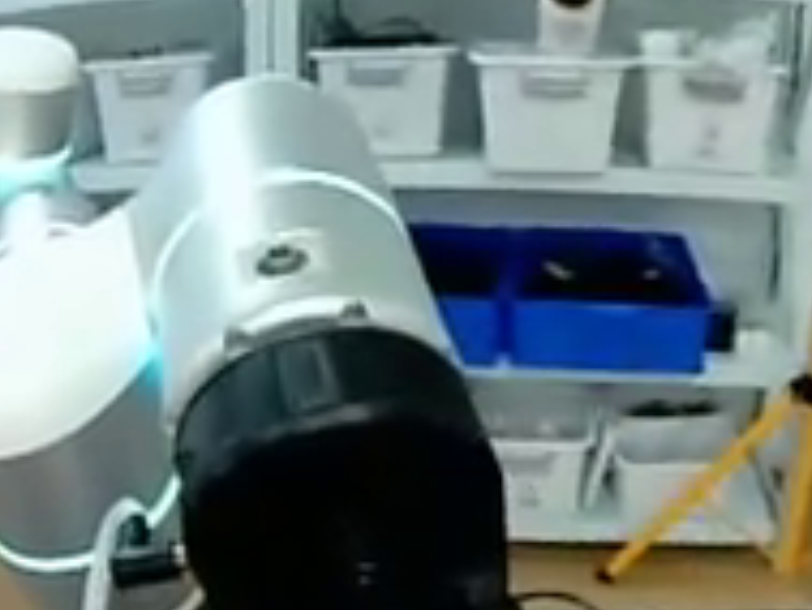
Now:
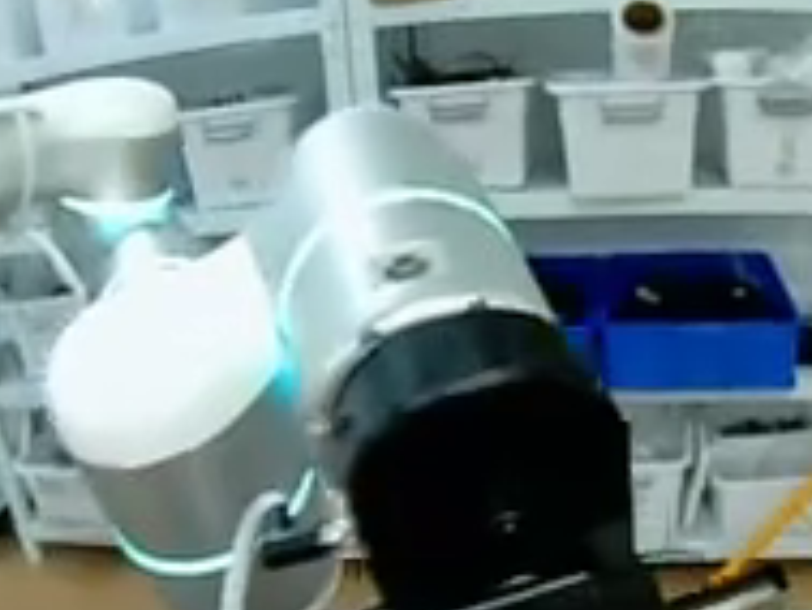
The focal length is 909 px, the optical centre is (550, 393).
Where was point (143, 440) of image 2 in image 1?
[7, 430]
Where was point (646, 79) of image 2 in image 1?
[571, 54]
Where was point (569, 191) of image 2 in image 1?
[484, 162]
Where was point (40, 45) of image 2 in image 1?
out of view
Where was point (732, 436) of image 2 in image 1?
[637, 417]
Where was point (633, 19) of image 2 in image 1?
out of view
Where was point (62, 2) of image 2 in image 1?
out of view
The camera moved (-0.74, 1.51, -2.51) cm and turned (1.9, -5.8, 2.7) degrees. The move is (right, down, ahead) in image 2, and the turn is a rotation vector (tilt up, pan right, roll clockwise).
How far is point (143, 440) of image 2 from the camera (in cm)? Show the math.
Match in image 1: (7, 430)
Lens distortion: too large to triangulate
Depth by eye: about 32.3 cm
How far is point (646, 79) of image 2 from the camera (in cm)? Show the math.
Match in image 1: (571, 54)
Lens distortion: too large to triangulate
Depth by eye: about 162.8 cm
